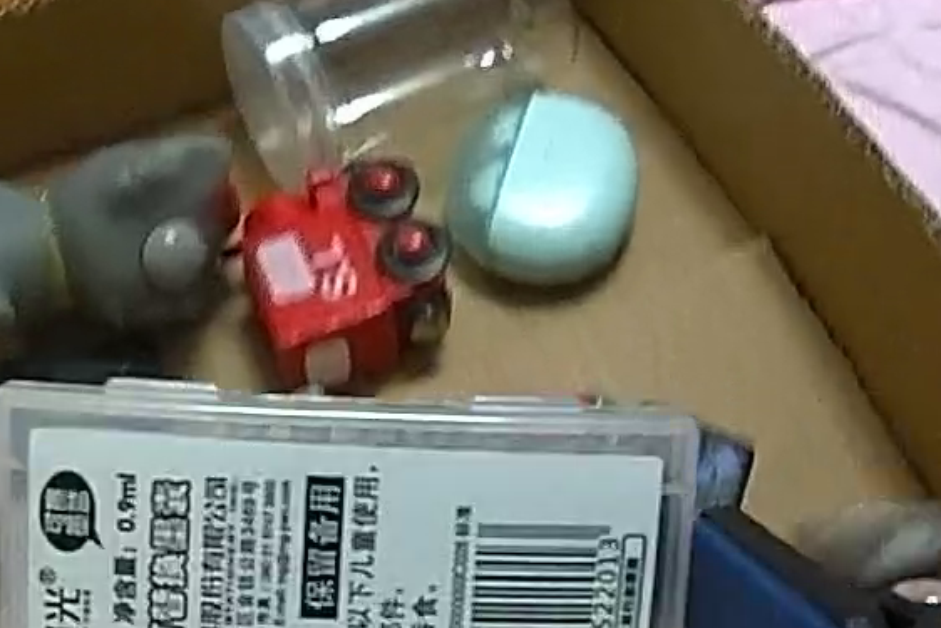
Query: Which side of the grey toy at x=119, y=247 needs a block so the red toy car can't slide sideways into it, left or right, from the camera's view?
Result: Right
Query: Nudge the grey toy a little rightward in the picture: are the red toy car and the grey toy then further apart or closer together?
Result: Closer together
